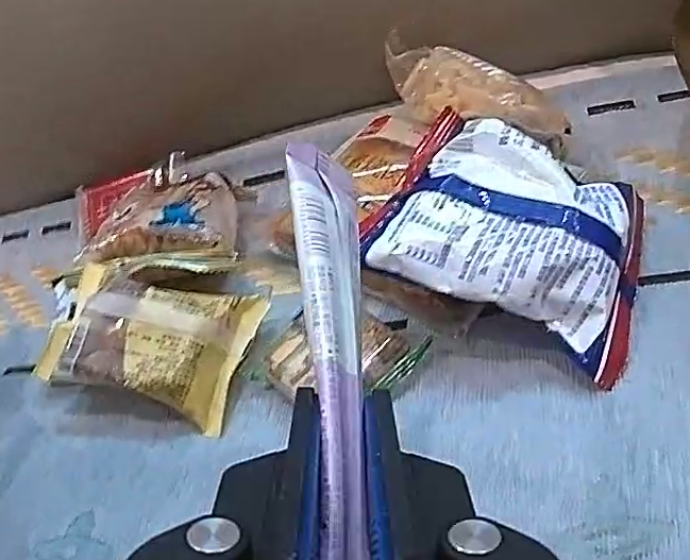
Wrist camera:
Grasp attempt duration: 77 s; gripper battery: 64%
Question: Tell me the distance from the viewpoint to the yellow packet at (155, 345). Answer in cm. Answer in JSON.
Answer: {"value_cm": 27.0}

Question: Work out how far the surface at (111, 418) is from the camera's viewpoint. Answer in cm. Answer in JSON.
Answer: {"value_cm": 28.8}

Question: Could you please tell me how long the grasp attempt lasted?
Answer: 77 seconds

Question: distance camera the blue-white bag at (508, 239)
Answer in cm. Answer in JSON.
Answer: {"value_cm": 22.7}

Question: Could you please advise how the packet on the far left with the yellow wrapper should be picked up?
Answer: Grip it gently by an edge of the wrapper so the contents aren't crushed.

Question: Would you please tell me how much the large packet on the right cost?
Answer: The photo can't show its price.

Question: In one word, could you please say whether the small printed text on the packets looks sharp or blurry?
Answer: Blurry

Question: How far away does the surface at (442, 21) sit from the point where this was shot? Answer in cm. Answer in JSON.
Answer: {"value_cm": 34.6}

